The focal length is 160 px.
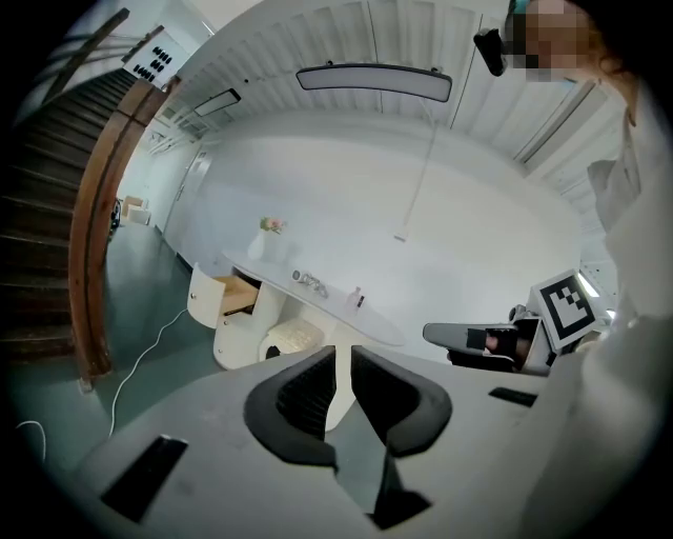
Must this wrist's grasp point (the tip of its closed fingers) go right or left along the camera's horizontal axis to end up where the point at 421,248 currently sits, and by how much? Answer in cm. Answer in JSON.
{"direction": "right", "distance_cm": 58.4}

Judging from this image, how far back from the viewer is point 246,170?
1.596 m

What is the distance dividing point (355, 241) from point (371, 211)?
27.4cm

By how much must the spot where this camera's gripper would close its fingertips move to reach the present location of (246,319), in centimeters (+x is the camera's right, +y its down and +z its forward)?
(-53.7, 23.4, 70.1)

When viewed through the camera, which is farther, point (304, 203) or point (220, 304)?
point (304, 203)

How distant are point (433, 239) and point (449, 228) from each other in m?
0.155

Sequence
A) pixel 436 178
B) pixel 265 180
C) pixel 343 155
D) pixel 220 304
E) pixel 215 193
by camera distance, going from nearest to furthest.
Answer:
pixel 220 304, pixel 436 178, pixel 343 155, pixel 265 180, pixel 215 193

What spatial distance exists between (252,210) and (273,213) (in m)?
0.302

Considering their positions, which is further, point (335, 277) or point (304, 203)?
point (304, 203)

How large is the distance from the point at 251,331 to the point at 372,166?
1.526 meters

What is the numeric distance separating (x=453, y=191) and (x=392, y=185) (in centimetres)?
49.9

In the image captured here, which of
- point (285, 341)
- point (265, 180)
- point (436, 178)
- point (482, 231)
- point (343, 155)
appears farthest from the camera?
point (265, 180)

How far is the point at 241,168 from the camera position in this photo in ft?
5.339

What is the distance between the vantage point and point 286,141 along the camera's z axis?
148.0 centimetres

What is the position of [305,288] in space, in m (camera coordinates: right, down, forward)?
(-0.182, 0.106, 0.837)

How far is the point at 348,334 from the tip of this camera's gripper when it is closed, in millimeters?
678

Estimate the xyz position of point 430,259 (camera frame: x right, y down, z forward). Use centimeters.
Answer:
(65.5, -7.0, 105.2)

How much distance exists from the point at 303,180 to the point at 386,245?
0.982m

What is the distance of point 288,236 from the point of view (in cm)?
135.3

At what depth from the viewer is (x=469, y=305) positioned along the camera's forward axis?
94.9 centimetres

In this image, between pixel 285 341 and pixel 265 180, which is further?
pixel 265 180

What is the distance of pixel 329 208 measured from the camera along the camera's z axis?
1275mm

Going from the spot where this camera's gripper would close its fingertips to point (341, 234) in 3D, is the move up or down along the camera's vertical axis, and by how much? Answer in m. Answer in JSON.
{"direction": "up", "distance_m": 0.330}

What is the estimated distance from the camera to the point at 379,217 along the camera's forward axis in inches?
46.01

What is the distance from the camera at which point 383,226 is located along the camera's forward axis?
115.6 centimetres

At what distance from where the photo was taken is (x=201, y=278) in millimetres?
556

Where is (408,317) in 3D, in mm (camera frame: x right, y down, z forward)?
(494, 345, 1060)
